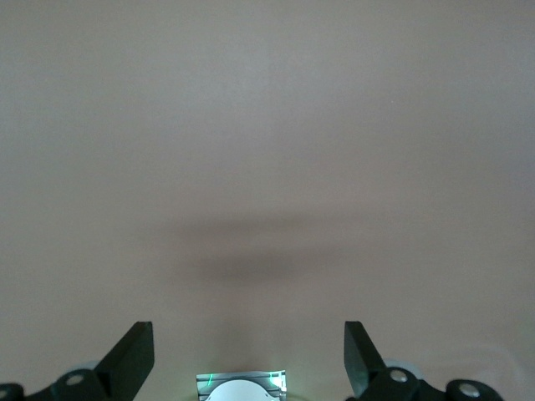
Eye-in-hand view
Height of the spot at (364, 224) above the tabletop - 0.0 inches
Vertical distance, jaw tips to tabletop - 18.2 inches
